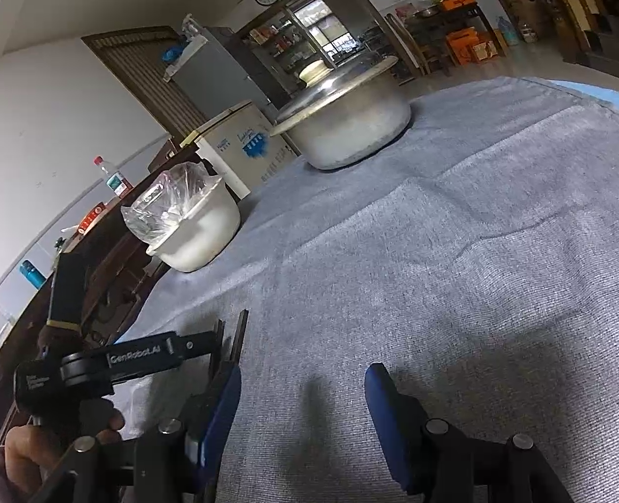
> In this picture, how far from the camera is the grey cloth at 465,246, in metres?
0.17 metres
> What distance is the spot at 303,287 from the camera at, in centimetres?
25 centimetres
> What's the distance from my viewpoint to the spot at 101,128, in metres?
1.71 metres
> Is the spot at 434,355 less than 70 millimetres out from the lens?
no
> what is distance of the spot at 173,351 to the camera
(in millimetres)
181 millimetres
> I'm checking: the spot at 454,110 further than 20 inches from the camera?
no
